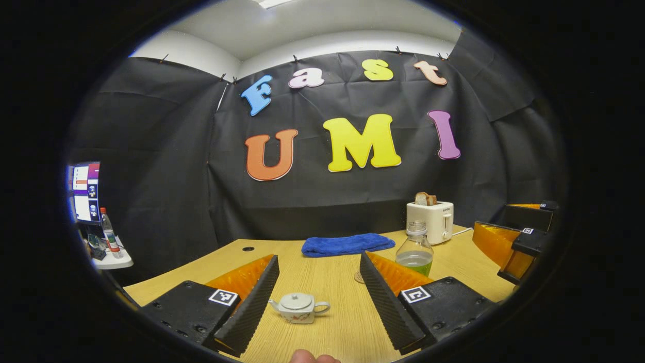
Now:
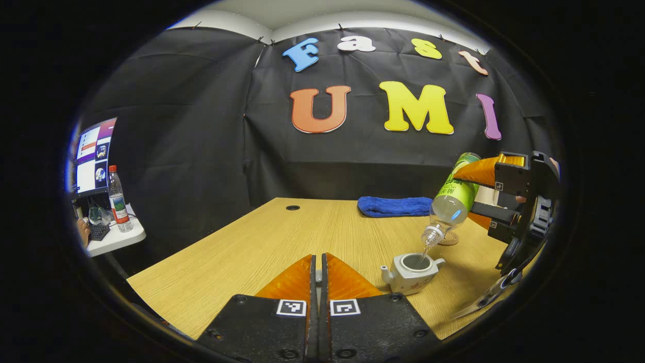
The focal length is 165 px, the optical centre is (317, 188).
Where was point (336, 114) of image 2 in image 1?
[284, 161]
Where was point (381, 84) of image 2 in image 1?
[325, 124]
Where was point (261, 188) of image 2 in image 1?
[227, 231]
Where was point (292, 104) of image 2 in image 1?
[246, 151]
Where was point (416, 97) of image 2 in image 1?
[360, 131]
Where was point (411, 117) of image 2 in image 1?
[354, 155]
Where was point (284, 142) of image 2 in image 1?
[241, 188]
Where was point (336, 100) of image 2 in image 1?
[284, 146]
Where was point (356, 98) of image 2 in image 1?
[303, 141]
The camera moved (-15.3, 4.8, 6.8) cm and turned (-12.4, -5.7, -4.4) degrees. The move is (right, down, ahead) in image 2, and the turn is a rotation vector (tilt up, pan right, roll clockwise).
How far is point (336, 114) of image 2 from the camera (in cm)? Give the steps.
Same point in image 1: (284, 161)
Lens distortion: too large to triangulate
Depth ≈ 67.5 cm
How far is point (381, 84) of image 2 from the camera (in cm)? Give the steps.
Same point in image 1: (325, 124)
Lens distortion: too large to triangulate
Depth ≈ 57.8 cm
